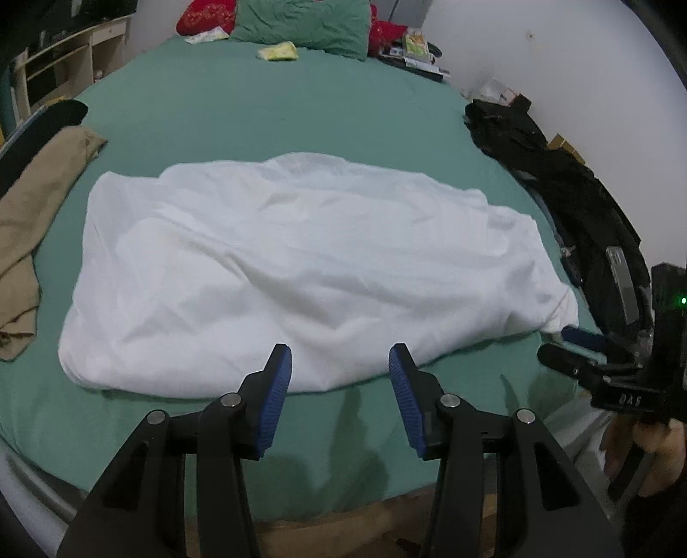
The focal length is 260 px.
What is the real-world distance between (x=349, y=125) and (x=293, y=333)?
365 millimetres

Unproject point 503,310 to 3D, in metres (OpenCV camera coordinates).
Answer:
(0.131, 0.025, 0.184)

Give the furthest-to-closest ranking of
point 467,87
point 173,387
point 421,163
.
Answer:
point 467,87 > point 421,163 > point 173,387

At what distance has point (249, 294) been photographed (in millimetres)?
183

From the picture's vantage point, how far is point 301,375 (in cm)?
16.1

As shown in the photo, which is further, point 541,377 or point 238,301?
point 541,377

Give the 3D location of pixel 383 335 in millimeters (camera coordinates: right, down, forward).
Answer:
(30, 39, 182)

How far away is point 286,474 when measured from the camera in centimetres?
12.8

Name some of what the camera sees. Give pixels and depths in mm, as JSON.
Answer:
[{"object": "green bed", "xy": [300, 111], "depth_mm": 375}, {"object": "large white garment", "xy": [300, 274], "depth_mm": 178}]

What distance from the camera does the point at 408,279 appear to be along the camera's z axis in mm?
203

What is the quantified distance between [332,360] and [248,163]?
0.220 meters

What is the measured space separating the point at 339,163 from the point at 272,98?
24.5 centimetres

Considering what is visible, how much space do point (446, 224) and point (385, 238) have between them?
0.264 ft

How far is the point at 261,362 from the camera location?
15.7 centimetres

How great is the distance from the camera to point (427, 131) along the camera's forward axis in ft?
1.555

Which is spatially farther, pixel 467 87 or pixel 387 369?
pixel 467 87

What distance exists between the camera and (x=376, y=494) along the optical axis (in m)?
0.132

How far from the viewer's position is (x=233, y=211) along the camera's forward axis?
216 millimetres
